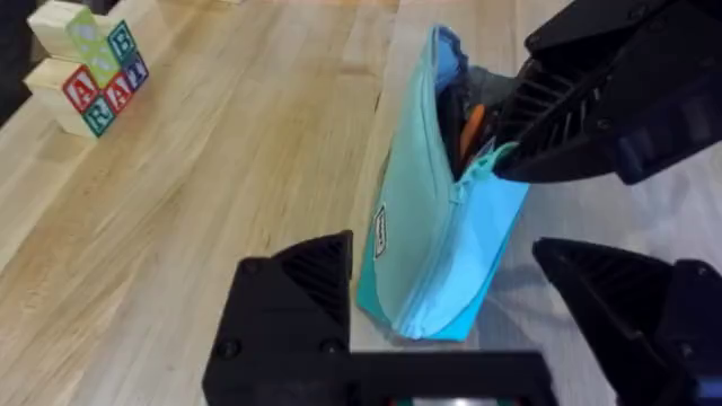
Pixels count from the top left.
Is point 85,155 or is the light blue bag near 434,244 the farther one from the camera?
point 85,155
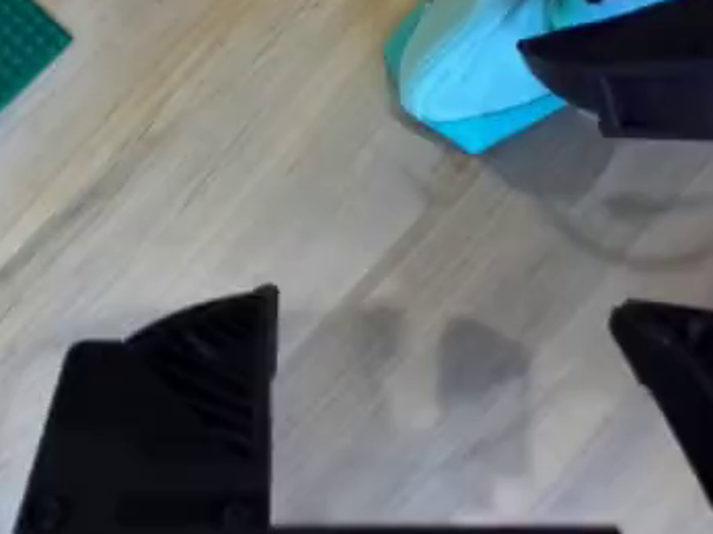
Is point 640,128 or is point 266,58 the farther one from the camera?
point 266,58
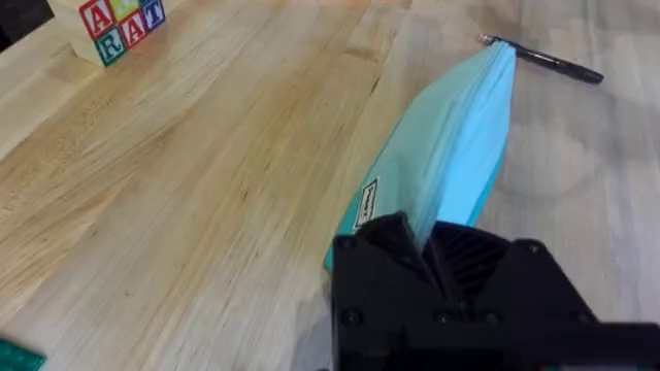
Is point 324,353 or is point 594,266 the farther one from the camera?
point 594,266
